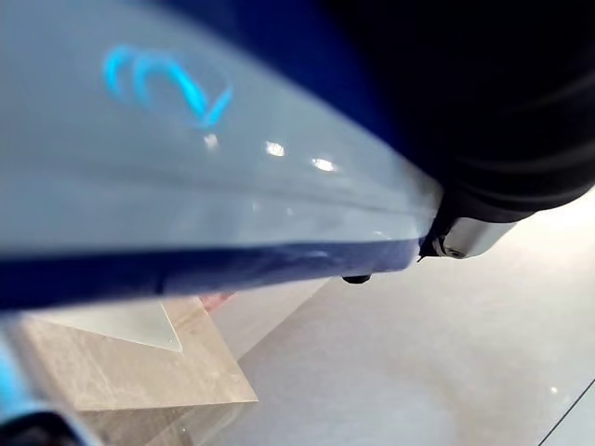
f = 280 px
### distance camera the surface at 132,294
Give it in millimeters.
61

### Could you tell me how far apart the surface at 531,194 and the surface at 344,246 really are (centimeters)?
4.5

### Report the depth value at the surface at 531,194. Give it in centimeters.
6.3

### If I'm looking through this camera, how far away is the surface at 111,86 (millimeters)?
43

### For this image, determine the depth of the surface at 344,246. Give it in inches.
3.1

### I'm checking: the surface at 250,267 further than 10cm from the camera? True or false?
False.

